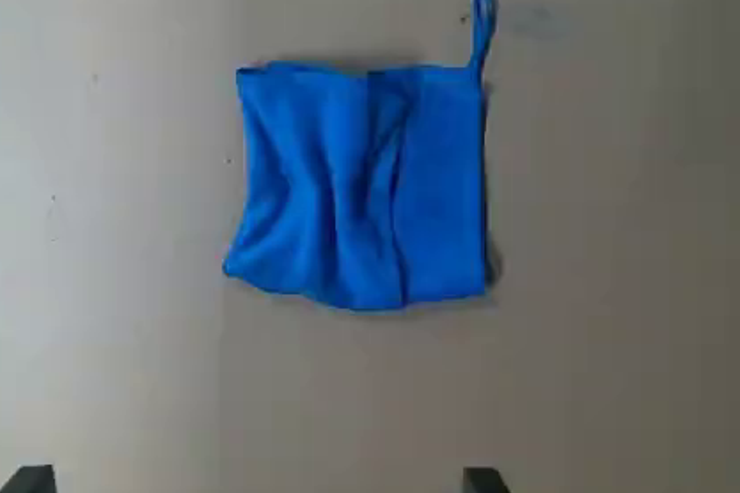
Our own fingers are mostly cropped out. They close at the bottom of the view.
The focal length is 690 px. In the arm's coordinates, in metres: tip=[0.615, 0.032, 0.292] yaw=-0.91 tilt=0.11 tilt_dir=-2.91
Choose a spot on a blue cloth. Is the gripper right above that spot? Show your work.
Blue cloth: pixel (364, 211)
Going straight down, the gripper lands at: (308, 230)
Offset right in the image ≈ 0.034 m
Offset up in the image ≈ 0.011 m
Image right, in the arm's axes = (cos(yaw), sin(yaw)) = (cos(-0.91), sin(-0.91)) = (0.614, -0.790)
Image up, in the arm's axes = (-sin(yaw), cos(yaw)) = (0.790, 0.614)
Move = offset right · image right + offset up · image up = 0.034 · (0.614, -0.790) + 0.011 · (0.790, 0.614) = (0.030, -0.020) m
New position = tip + move = (0.615, 0.032) + (0.030, -0.020) = (0.645, 0.012) m
Distance to move = √(0.030² + (-0.020)²) = 0.036 m
Lined up (within 0.02 m)? 0.036 ≥ 0.02, so no
